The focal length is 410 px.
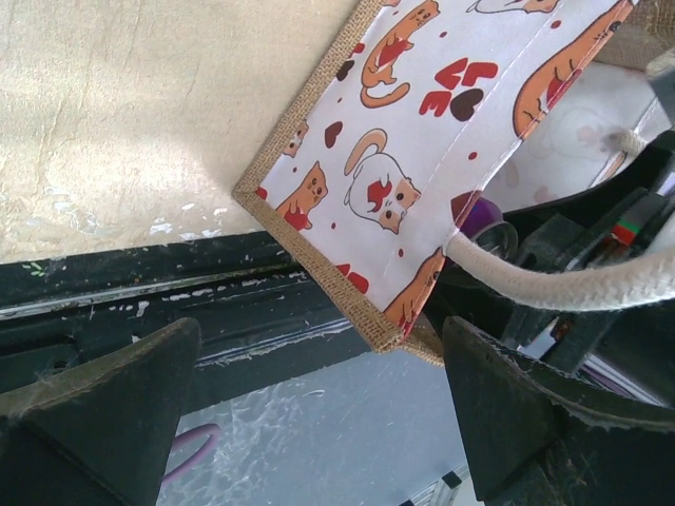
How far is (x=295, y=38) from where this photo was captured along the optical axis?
238mm

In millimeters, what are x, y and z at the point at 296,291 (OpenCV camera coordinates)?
(-37, 28, 330)

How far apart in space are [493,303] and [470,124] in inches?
2.88

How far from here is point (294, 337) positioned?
34.9 cm

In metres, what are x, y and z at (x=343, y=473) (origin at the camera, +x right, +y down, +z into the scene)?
(0.001, 0.276, 0.518)

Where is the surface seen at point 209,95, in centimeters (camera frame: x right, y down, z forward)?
(-7.4, -8.9, 22.6)

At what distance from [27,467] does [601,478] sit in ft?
0.30

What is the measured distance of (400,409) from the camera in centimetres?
52.4

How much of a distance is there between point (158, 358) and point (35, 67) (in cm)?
15.4

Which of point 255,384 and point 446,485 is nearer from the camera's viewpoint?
point 255,384

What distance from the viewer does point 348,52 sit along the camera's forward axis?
0.774ft

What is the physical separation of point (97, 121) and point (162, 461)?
0.547ft

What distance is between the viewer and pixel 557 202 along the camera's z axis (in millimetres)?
221

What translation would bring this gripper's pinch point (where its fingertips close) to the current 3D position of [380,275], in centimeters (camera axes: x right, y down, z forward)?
(2.3, -1.7, 1.9)

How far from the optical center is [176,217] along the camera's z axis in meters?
0.25

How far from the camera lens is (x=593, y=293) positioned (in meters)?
0.12

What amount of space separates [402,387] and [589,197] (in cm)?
35.5

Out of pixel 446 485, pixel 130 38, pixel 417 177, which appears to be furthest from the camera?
pixel 446 485

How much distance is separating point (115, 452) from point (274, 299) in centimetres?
22.8

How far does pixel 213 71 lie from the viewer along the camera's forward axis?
8.72 inches

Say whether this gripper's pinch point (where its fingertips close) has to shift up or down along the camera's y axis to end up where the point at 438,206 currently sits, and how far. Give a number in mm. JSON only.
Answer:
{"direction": "up", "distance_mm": 44}

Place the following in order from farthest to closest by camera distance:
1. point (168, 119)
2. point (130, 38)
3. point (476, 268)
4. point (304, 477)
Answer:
point (304, 477)
point (168, 119)
point (130, 38)
point (476, 268)

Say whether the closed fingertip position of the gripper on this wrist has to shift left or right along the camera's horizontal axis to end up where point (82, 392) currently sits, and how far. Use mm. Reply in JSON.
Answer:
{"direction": "left", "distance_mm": 44}

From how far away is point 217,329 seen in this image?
300mm

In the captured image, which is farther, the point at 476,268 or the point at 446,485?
the point at 446,485

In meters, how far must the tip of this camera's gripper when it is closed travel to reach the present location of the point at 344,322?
0.23
